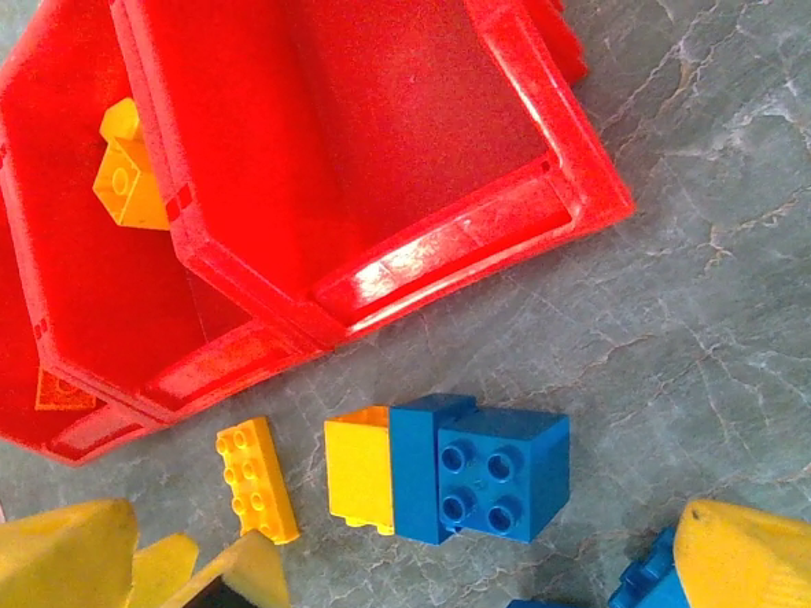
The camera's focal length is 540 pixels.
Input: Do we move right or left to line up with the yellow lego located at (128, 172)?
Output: My answer: left.
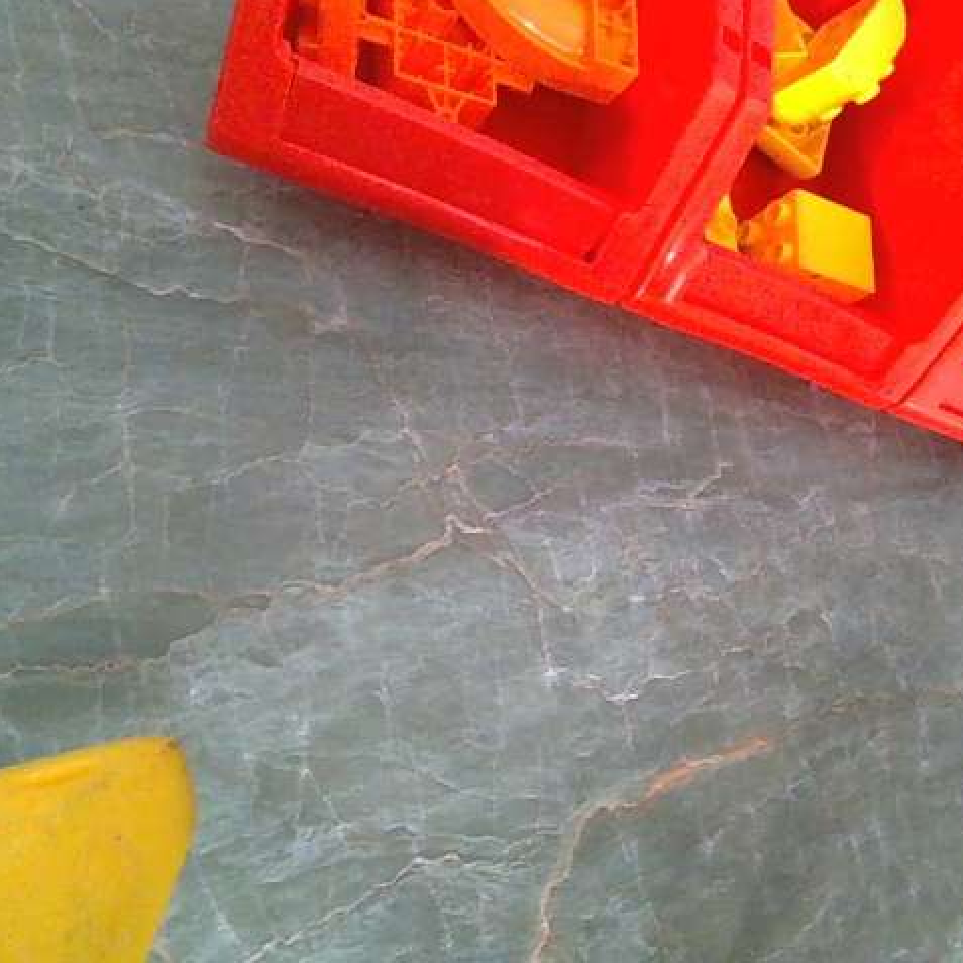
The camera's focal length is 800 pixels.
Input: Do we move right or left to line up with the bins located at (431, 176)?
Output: My answer: left.
